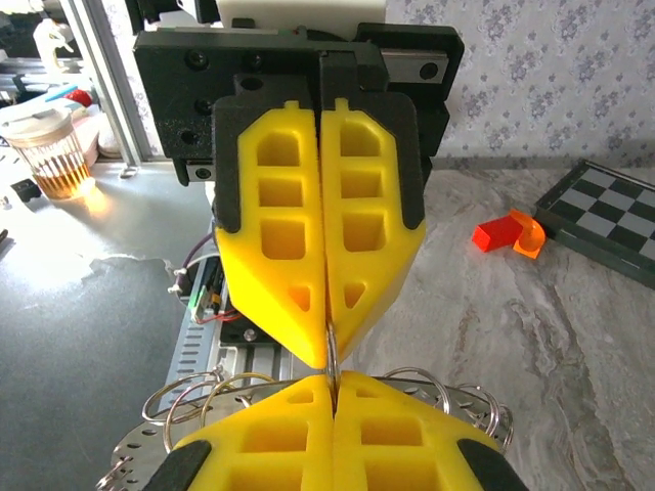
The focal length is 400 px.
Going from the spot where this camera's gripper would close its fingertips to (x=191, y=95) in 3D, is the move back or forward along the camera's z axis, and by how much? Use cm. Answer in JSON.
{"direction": "forward", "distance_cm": 2.9}

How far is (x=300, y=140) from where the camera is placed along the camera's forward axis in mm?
102

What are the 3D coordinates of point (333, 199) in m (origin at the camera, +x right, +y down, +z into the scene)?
(0.001, -0.011, 0.099)

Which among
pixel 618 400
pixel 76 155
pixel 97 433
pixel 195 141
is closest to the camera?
pixel 195 141

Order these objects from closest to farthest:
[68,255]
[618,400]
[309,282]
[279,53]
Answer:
[309,282] → [279,53] → [618,400] → [68,255]

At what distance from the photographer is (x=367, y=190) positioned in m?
0.106

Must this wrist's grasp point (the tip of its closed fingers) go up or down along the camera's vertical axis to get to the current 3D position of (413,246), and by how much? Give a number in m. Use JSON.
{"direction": "up", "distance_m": 0.035}

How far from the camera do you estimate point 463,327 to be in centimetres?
46.5

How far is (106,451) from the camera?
36.4 centimetres

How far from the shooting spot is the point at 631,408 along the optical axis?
1.296 ft

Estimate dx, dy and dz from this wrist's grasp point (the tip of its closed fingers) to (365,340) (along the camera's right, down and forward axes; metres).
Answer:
(0.041, 0.071, 0.359)

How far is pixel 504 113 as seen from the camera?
2.316 feet

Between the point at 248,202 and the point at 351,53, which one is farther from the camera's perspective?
the point at 351,53

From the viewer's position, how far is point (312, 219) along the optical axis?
9.7 cm

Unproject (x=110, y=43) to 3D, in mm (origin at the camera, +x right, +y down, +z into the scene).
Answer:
(-336, -311, 606)

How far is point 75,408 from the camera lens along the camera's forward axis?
0.393 meters

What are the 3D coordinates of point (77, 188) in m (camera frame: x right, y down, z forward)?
(-0.407, -0.093, 0.640)

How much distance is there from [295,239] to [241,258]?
0.57 inches

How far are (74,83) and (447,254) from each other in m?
0.918

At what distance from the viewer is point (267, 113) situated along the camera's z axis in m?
0.105

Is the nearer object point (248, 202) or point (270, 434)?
point (270, 434)

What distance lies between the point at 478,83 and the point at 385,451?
0.720 meters

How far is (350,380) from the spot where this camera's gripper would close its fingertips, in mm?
10

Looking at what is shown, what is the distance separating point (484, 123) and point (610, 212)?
262 millimetres

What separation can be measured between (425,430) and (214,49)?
11.0 centimetres

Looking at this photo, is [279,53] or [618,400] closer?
[279,53]

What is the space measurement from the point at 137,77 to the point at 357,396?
0.722 m
